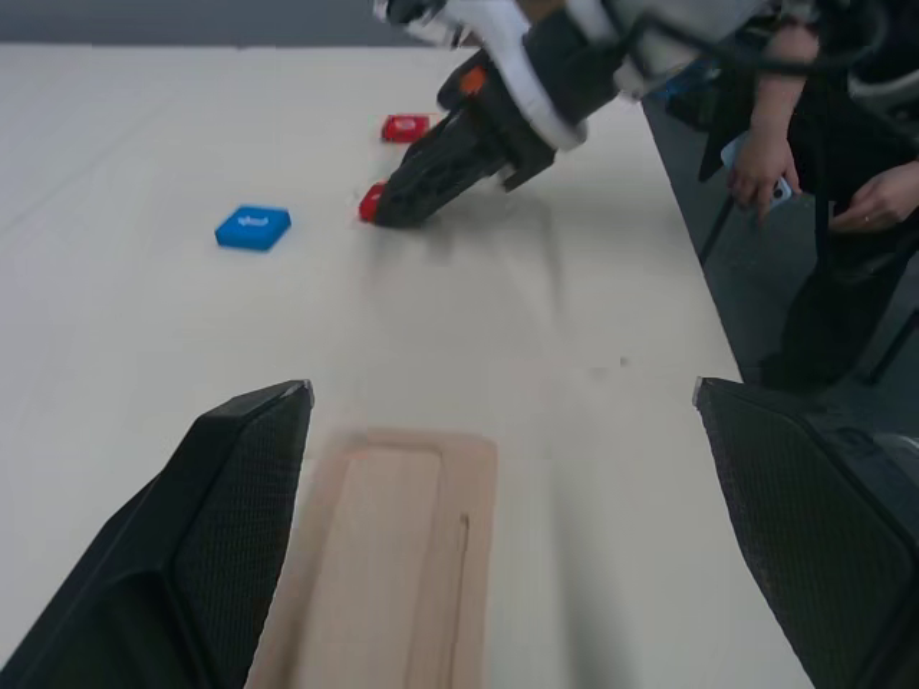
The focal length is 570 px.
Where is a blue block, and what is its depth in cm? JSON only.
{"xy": [253, 228], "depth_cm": 29.8}
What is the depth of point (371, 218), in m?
0.313
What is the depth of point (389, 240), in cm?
30.3
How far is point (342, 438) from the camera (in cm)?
20.0
